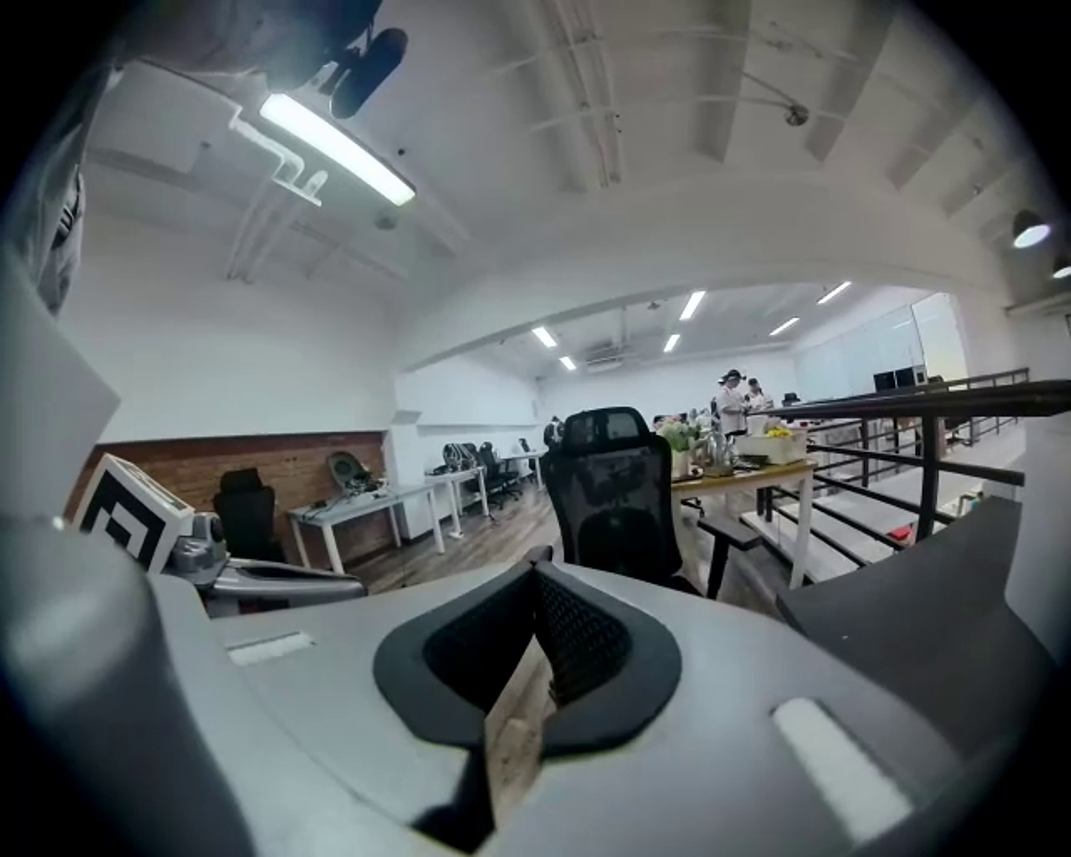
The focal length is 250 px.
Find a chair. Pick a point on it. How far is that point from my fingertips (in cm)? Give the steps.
Where the fingertips would meet: at (523, 555), depth ≈ 10.7 cm
Chair: at (611, 487), depth ≈ 96.8 cm
Forward = object depth − fingertip depth = 96.8 − 10.7 = 86.1 cm
Right of the fingertips ≈ 29.1 cm
Down from the fingertips ≈ 15.0 cm
Distance = √(forward² + right² + down²) = √(86.1² + 29.1² + 15.0²) = 92.1 cm
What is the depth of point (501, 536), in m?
2.831
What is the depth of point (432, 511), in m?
2.494
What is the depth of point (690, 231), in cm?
174.4
